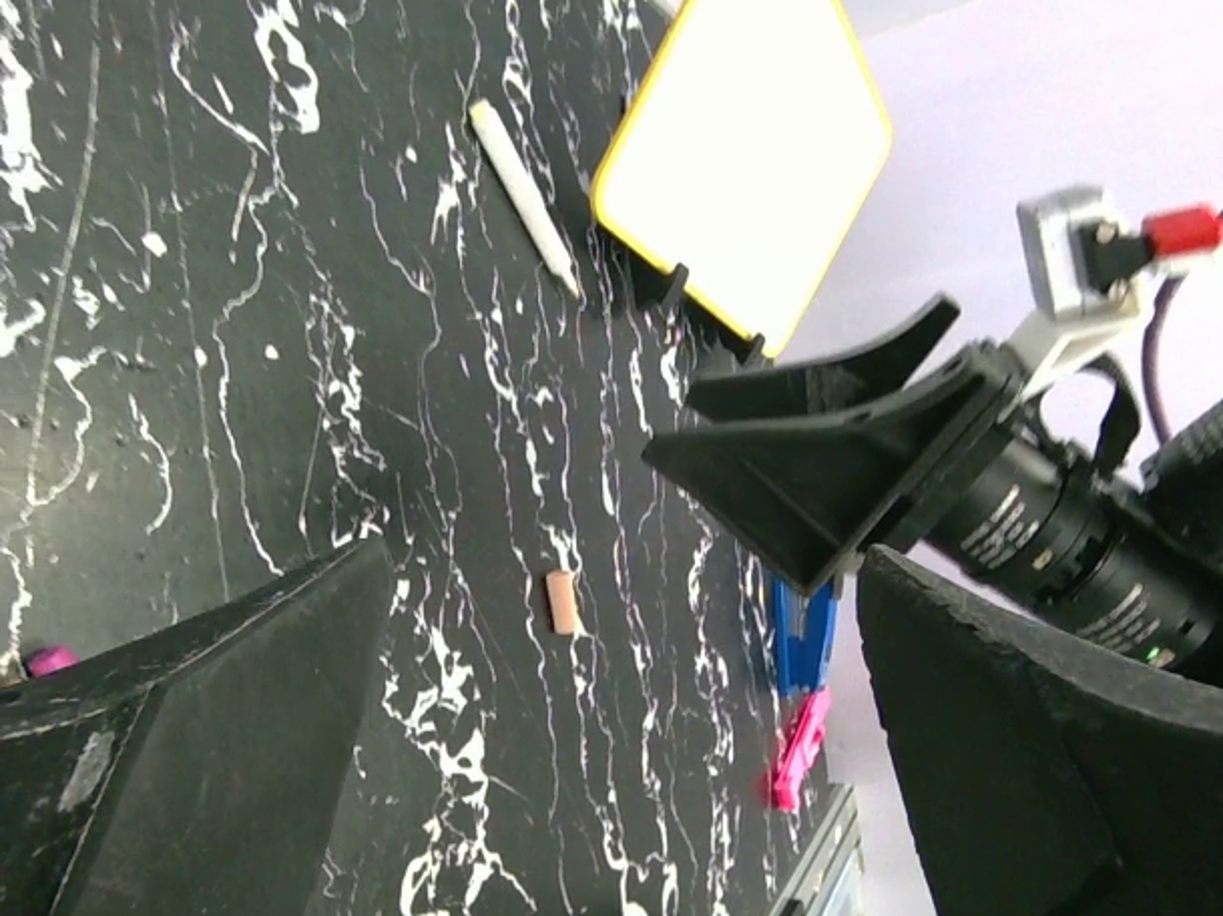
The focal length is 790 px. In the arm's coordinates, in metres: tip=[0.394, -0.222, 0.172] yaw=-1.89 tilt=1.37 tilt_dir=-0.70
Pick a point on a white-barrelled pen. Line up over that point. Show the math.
White-barrelled pen: at (488, 127)
Going straight down, the gripper lands at: (131, 599)
Offset right in the picture ≈ 0.127 m
Offset up in the picture ≈ 0.244 m
Picture right, in the arm's axes = (cos(yaw), sin(yaw)) = (cos(-1.89), sin(-1.89)) = (-0.314, -0.949)
Picture up, in the arm's axes = (-sin(yaw), cos(yaw)) = (0.949, -0.314)
Move = offset right × picture right + offset up × picture up = 0.127 × (-0.314, -0.949) + 0.244 × (0.949, -0.314) = (0.192, -0.197) m
New position = tip + move = (0.394, -0.222) + (0.192, -0.197) = (0.586, -0.419) m
Distance to move = √(0.192² + (-0.197)²) = 0.275 m
Lined up to begin with (within 0.02 m)? 0.275 ≥ 0.02, so no
